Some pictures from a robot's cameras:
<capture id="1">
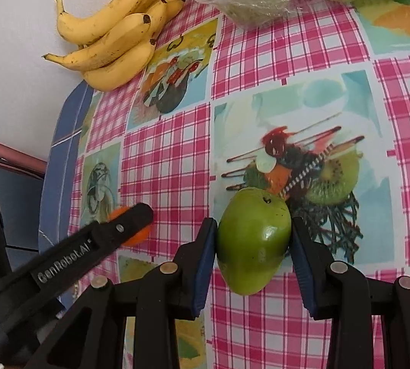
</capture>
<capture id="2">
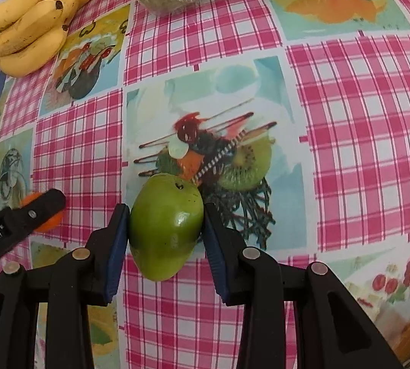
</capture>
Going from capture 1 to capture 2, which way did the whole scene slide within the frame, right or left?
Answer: Left.
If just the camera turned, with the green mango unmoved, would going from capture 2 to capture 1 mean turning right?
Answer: No.
